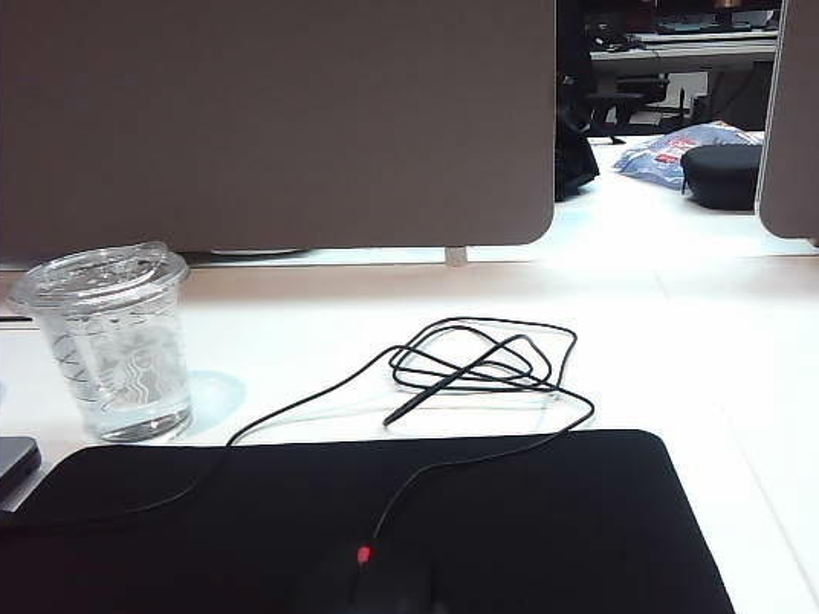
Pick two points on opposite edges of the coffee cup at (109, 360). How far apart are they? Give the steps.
Actual size ≈ 12.1 cm
Edge pixels: (94, 251), (121, 442)
Size in pixels = √((121 - 94)² + (442 - 251)²) = 193 px
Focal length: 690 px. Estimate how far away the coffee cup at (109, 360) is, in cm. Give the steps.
Depth = focal length · actual size / size in pixels = 690 · 12.1 / 193 = 43.3 cm
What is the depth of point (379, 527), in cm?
35.6
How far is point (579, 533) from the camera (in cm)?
35.0
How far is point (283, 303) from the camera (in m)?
0.667
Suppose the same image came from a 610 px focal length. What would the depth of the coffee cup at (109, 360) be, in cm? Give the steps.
Depth = focal length · actual size / size in pixels = 610 · 12.1 / 193 = 38.2 cm
